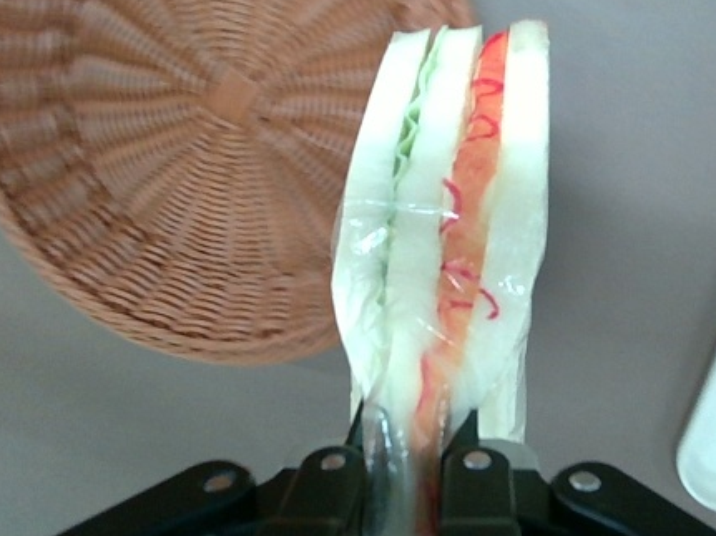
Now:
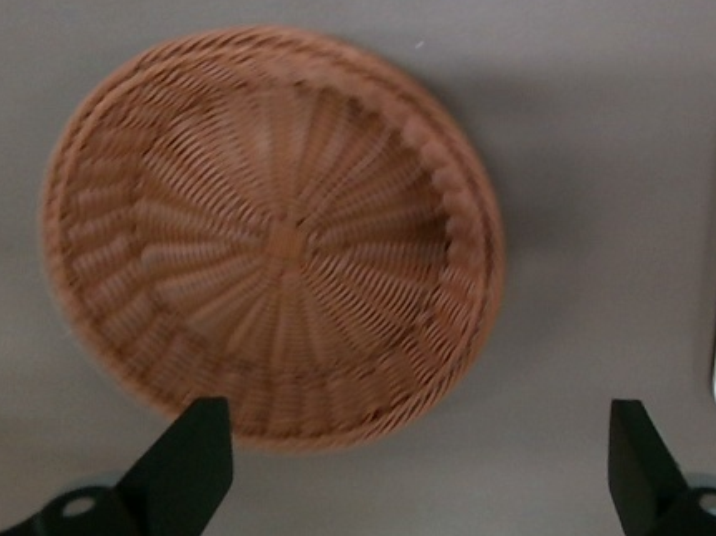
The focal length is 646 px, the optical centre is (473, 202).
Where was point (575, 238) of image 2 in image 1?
[568, 205]
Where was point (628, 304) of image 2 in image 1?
[607, 309]
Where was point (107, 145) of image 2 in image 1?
out of view
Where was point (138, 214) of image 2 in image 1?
[84, 14]
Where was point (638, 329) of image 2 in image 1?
[610, 344]
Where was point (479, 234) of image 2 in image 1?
hidden
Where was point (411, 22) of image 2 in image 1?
out of view
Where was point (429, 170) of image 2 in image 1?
hidden
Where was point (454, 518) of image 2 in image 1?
hidden
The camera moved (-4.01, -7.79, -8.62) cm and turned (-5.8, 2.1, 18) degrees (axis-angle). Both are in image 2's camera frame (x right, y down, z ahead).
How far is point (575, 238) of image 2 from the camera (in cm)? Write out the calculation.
Match in image 1: (568, 205)
Lens distortion: small
With the camera's turn undone = (568, 205) rotated by (5.8, -2.1, -18) degrees = (531, 115)
Disparity in y = 115 − 238 = -123 px
Pixels from centre = 115 − 202 = -87 px
Depth = (focal length × move down − pixels from centre × move ahead) ÷ disparity = (646 × (-7.79) − (-87) × (-8.62)) ÷ (-123) = (-5032.34 − 749.94) ÷ (-123) = -5782.28 ÷ (-123) = 47.0 cm
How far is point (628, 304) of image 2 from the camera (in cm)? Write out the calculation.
Match in image 1: (607, 309)
Lens distortion: small
With the camera's turn undone = (607, 309) rotated by (5.8, -2.1, -18) degrees = (598, 201)
Disparity in y = 201 − 304 = -103 px
Pixels from centre = 201 − 202 = -1 px
Depth = (focal length × move down − pixels from centre × move ahead) ÷ disparity = (646 × (-7.79) − (-1) × (-8.62)) ÷ (-103) = (-5032.34 − 8.62) ÷ (-103) = -5040.96 ÷ (-103) = 48.9 cm
